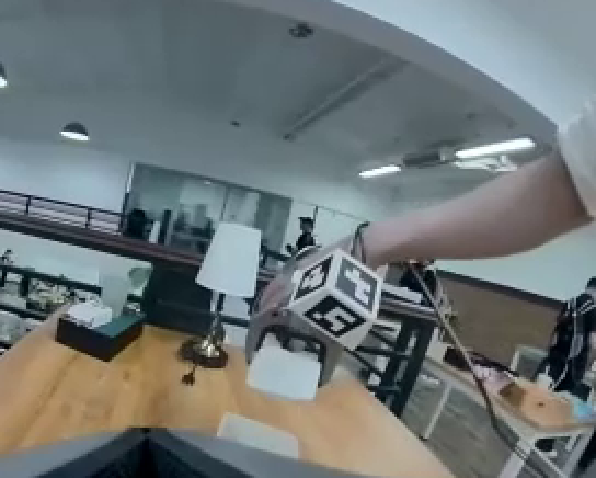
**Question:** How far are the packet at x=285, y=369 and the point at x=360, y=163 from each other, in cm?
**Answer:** 647.9cm

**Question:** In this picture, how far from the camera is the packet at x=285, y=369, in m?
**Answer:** It's 0.440m away.

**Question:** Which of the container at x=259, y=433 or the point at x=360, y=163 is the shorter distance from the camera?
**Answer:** Pretty sure it's the container at x=259, y=433.

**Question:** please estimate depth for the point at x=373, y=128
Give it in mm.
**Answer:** Estimated at 5392mm.

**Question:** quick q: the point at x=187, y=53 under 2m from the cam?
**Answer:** no

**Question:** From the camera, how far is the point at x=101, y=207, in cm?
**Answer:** 522.3cm from the camera.

